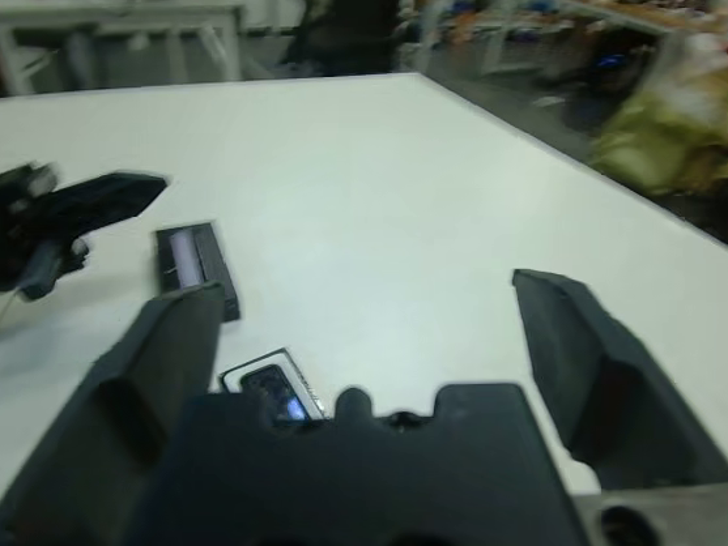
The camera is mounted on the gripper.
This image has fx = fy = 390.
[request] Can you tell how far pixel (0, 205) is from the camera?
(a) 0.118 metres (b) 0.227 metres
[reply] (b) 0.227 metres
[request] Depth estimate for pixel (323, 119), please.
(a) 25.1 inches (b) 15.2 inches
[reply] (a) 25.1 inches
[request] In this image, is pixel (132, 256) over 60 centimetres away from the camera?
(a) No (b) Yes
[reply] (a) No
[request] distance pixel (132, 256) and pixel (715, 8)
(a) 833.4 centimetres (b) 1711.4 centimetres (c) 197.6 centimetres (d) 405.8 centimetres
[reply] (d) 405.8 centimetres
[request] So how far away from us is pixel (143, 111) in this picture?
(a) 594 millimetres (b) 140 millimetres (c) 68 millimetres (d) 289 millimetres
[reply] (a) 594 millimetres
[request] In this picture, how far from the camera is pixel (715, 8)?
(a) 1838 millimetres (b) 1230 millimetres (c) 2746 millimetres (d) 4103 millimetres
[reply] (c) 2746 millimetres
